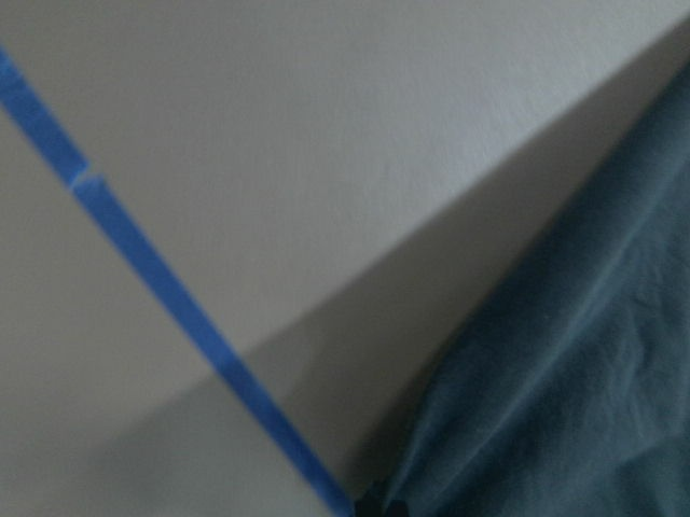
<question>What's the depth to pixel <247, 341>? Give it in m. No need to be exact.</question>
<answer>Approximately 0.17 m.</answer>
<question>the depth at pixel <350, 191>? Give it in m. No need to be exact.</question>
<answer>I'd estimate 0.17 m.</answer>
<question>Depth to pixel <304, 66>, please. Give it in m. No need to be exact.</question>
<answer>It's about 0.16 m away.</answer>
